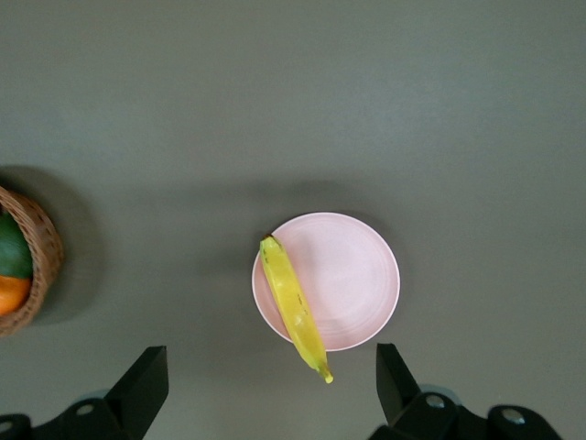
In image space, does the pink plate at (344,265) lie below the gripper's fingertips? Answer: No.
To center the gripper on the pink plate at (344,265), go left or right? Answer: Right.
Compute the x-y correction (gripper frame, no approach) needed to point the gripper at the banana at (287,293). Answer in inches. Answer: 0.2 in right, 2.7 in down.
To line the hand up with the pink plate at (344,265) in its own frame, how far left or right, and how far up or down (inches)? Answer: 3.2 in right, 1.4 in down.
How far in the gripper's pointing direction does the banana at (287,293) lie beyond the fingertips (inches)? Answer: About 11.5 in.
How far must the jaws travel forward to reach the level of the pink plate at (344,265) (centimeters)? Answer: About 31.6 cm.
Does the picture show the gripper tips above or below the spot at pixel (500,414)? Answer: Above.
